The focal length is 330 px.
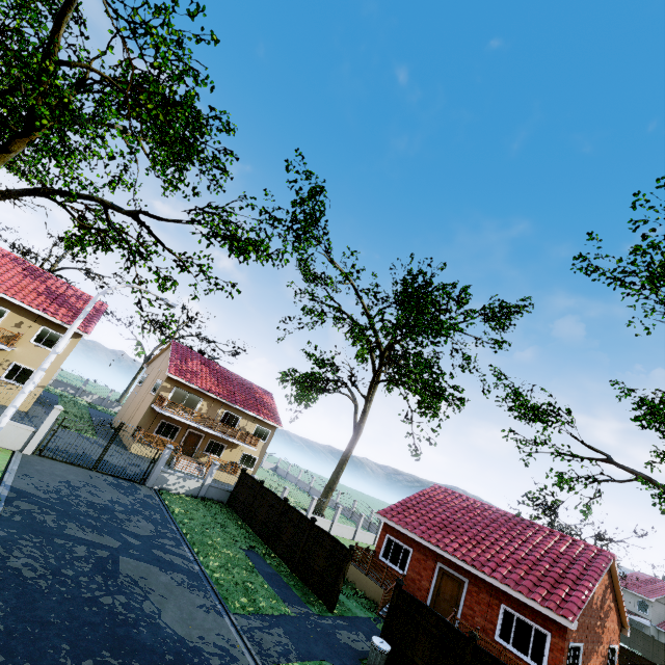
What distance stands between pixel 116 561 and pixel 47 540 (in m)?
2.18

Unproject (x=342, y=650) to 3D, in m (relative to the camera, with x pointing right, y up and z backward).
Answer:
(0.35, -11.13, -11.62)

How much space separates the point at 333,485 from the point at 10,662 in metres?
31.6

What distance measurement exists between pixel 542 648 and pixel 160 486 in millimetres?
20790

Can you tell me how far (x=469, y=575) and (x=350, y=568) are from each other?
641 centimetres

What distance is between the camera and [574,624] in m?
13.1

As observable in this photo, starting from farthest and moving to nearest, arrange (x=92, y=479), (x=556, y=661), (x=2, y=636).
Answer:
(x=92, y=479) > (x=556, y=661) > (x=2, y=636)

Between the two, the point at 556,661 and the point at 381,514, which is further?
the point at 381,514

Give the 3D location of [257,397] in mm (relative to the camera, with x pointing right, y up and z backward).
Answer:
(-8609, -7422, -38000)

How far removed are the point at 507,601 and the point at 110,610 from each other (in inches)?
632

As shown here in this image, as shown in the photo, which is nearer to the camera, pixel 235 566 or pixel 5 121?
pixel 235 566

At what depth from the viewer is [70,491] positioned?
1460cm

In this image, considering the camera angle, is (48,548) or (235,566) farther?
(235,566)

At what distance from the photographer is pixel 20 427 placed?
16578 mm

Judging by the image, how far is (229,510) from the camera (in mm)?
22016

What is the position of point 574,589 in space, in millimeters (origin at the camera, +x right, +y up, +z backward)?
(10677, -11366, -14695)

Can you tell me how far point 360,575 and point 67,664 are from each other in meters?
15.1

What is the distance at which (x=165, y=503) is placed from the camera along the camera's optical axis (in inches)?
736

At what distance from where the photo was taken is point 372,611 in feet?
52.0

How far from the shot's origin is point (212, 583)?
40.6ft

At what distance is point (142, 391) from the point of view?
33.6 m

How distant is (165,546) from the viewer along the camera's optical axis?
13.7m

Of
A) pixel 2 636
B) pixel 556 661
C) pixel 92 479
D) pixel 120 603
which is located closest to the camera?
pixel 2 636
